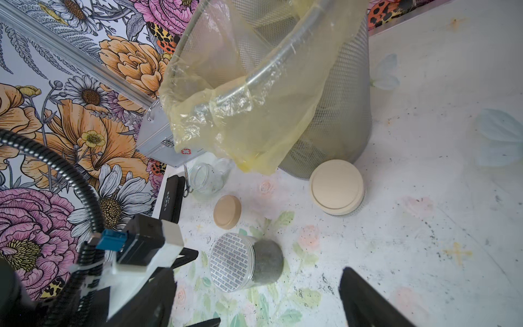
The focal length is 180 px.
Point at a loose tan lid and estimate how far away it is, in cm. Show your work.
Location: (227, 211)
Edges: (221, 227), (233, 196)
Apparent size = √((233 − 221)² + (227 − 196)²) = 33 px
Physical size ≈ 8.1 cm
Distance from the camera = focal length × physical size / apparent size = 180 × 8.1 / 33 = 44.2 cm
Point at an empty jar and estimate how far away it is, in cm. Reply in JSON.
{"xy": [205, 178], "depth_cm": 58.9}
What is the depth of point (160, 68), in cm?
64.3
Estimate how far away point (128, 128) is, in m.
0.730
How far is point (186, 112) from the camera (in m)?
0.184
